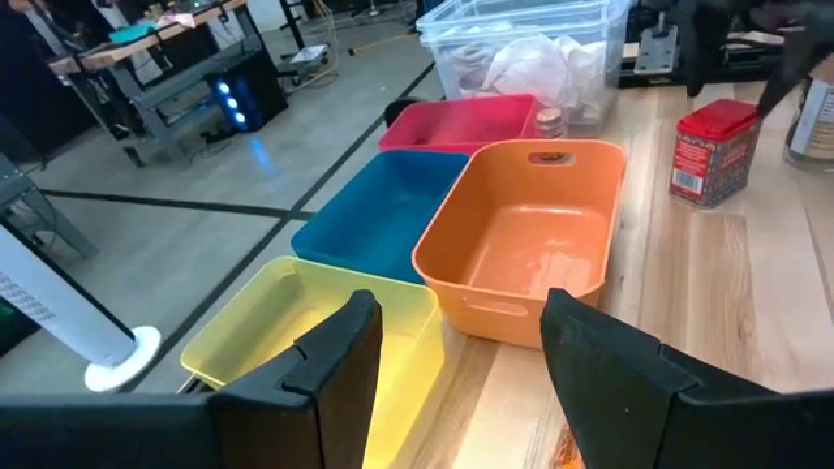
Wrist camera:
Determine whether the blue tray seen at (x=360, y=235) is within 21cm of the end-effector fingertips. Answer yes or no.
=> No
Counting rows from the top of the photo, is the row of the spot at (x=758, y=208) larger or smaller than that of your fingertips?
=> Smaller
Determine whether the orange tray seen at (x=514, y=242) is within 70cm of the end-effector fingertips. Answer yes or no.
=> Yes
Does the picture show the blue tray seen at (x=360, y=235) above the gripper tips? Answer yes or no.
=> Yes
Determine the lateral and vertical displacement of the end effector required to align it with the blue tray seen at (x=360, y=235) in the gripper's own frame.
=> Left by 8.3cm, down by 11.1cm
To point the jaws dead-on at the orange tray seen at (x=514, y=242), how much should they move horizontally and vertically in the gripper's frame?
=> Right by 8.5cm, down by 9.8cm
